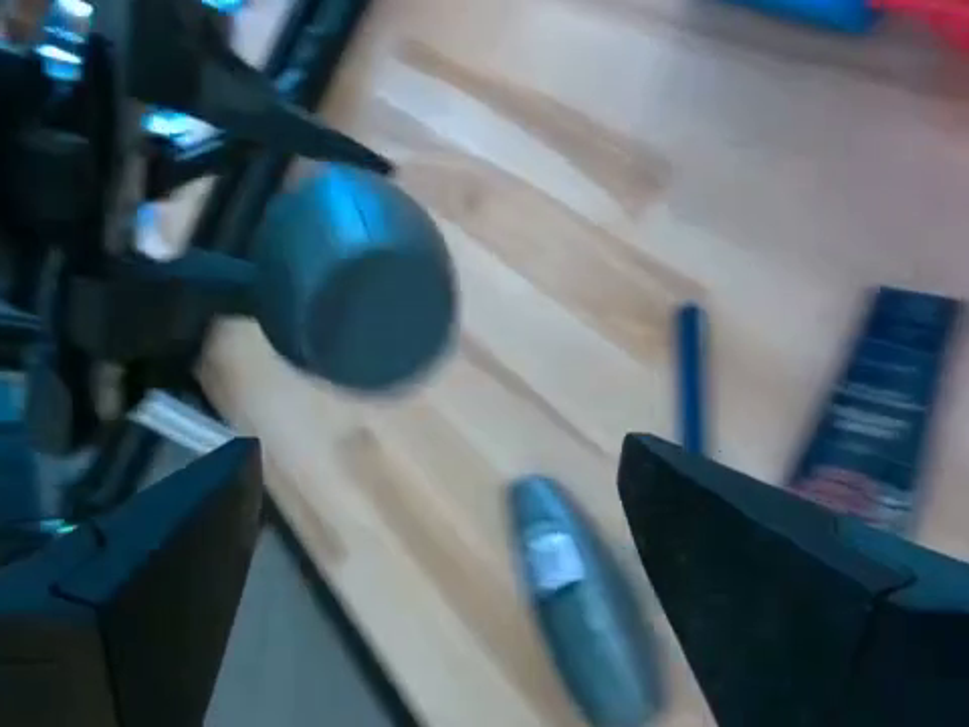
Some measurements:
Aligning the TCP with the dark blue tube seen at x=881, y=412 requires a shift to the right.
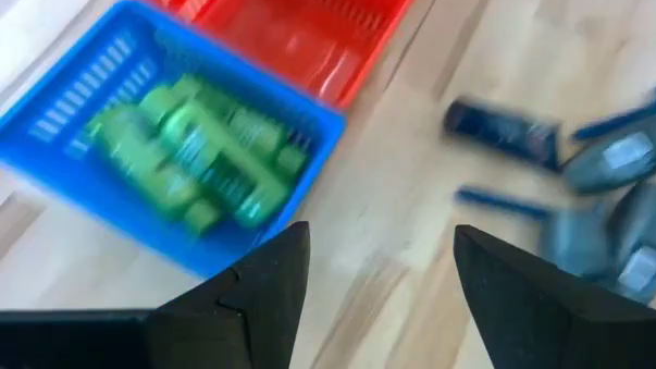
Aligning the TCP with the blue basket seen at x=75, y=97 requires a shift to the left.
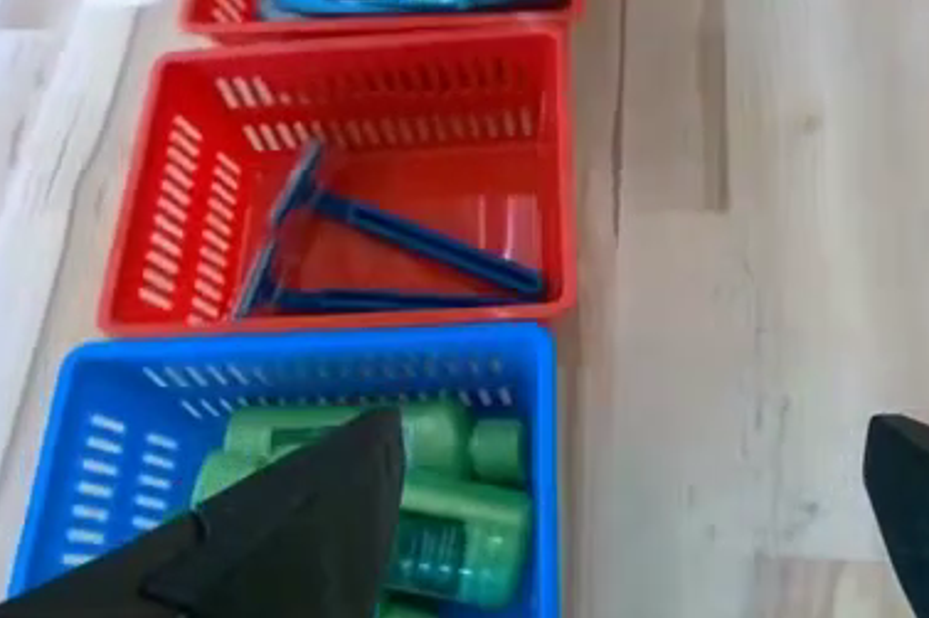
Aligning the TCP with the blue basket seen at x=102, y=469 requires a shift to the left.
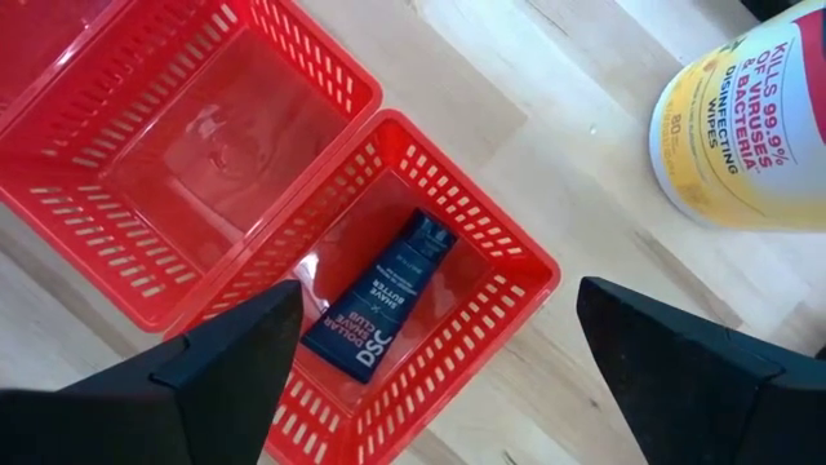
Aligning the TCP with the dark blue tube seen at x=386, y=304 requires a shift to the left.
